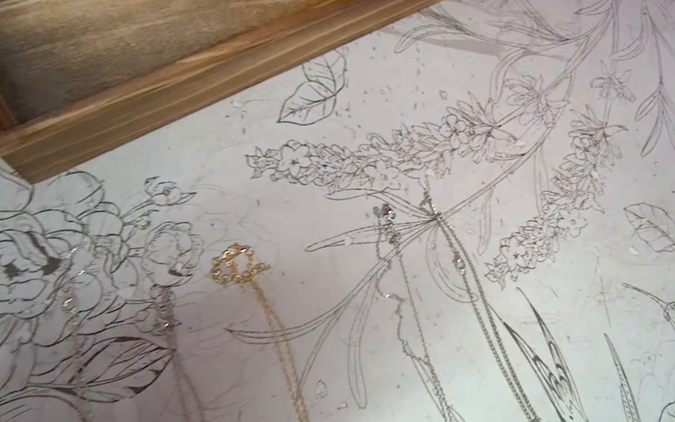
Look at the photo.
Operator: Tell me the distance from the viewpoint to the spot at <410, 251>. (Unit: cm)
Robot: That's 26.0 centimetres.
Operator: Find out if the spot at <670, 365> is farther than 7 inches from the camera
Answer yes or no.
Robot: Yes.
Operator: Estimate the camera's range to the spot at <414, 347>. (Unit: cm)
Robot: It's roughly 24.1 centimetres from the lens.
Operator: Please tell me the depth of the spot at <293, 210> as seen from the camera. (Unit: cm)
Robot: About 25.9 centimetres.
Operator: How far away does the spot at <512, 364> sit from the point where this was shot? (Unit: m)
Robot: Approximately 0.245 metres.
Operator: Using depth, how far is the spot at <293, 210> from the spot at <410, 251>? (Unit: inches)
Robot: Best guess: 2.8 inches.
